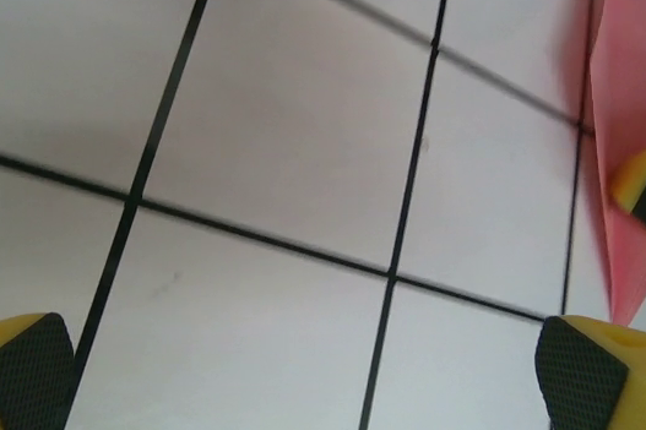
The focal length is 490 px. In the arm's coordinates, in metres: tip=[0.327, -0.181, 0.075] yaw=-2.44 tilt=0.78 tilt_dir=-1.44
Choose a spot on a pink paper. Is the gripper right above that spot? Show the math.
Pink paper: at (640, 60)
Going straight down, the gripper lands at: (201, 301)
Offset right in the image ≈ 0.250 m
Offset up in the image ≈ 0.121 m
Image right, in the arm's axes = (cos(yaw), sin(yaw)) = (cos(-2.44), sin(-2.44)) = (-0.764, -0.645)
Image up, in the arm's axes = (-sin(yaw), cos(yaw)) = (0.645, -0.764)
Move = offset right · image right + offset up · image up = 0.250 · (-0.764, -0.645) + 0.121 · (0.645, -0.764) = (-0.113, -0.254) m
New position = tip + move = (0.327, -0.181) + (-0.113, -0.254) = (0.214, -0.435) m
Length of the move = √((-0.113)² + (-0.254)²) = 0.278 m
Lined up (within 0.02 m)? 0.278 ≥ 0.02, so no
